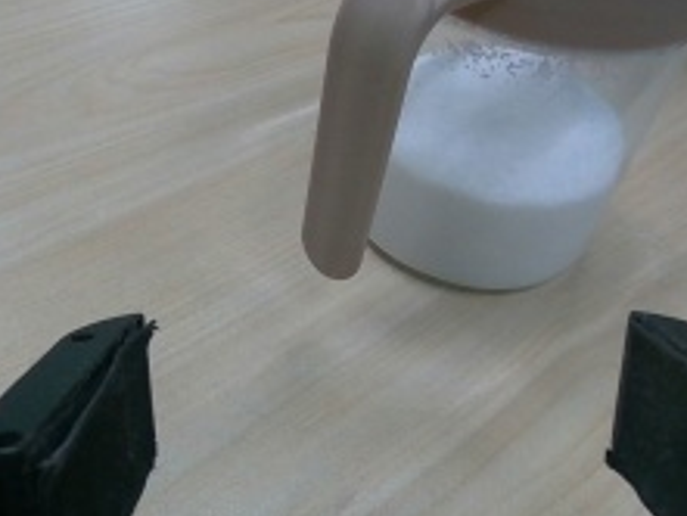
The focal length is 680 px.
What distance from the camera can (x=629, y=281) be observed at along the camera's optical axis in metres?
0.207

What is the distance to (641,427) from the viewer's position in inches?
3.50

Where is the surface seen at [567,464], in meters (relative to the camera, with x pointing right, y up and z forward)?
(0.053, -0.050, 0.159)

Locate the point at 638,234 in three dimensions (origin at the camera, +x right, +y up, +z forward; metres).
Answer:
(0.096, 0.007, 0.222)

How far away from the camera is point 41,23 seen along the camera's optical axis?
0.275m

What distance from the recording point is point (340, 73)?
133 mm

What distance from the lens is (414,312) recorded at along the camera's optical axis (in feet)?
0.616

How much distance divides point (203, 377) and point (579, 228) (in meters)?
0.110

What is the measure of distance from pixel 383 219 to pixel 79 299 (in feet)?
0.281

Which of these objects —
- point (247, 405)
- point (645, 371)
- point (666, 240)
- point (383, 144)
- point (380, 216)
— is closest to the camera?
point (645, 371)

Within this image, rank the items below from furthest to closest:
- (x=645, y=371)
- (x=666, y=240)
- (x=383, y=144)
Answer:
(x=666, y=240)
(x=383, y=144)
(x=645, y=371)

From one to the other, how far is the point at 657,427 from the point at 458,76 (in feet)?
0.305

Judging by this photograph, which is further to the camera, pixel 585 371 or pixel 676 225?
pixel 676 225

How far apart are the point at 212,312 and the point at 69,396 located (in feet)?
0.344

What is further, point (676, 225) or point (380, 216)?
point (676, 225)

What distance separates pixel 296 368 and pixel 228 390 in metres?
0.018

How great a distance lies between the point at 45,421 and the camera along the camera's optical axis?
6.9 cm

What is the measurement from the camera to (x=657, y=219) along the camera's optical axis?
230mm

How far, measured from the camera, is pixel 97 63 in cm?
25.9

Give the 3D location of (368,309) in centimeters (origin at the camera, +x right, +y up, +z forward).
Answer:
(0.7, -1.4, 18.7)

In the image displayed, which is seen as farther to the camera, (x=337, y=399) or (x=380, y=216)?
(x=380, y=216)

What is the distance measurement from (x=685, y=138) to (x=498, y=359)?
14.6cm

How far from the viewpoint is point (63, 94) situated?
0.795 feet
